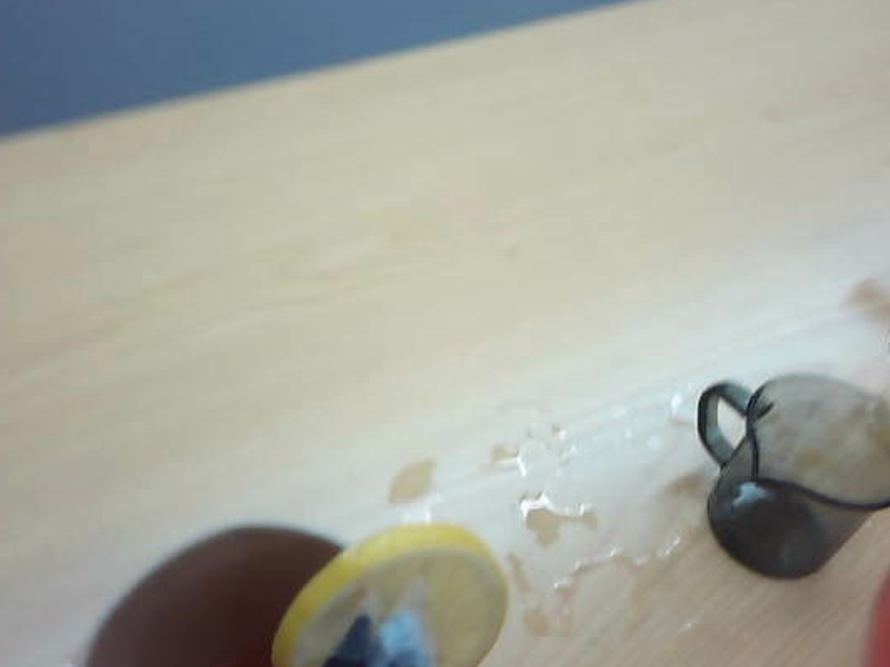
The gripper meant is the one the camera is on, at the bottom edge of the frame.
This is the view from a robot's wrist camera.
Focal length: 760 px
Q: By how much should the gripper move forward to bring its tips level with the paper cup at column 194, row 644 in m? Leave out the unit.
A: 0.072
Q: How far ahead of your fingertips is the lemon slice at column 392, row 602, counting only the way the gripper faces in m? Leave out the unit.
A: 0.059
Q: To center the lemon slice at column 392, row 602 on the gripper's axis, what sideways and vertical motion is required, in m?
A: 0.005 left, then 0.056 down
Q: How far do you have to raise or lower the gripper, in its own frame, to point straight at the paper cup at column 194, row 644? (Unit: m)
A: 0.087 down
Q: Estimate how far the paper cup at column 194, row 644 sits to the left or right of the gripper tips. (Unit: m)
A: 0.059 left
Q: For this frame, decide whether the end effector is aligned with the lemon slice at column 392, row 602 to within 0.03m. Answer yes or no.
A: No.
